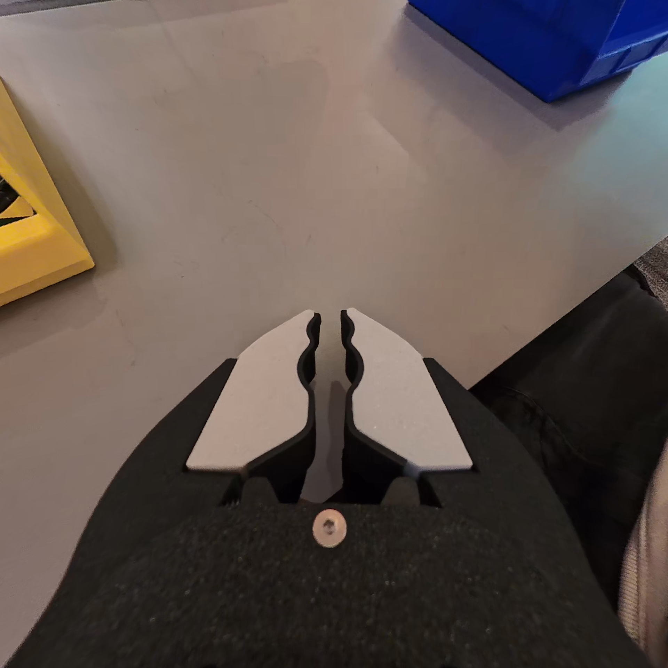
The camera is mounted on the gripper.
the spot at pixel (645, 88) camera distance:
35.7 cm
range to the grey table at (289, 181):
24.4 cm
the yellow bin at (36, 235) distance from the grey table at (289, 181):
17.2 cm
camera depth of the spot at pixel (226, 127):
26.4 cm
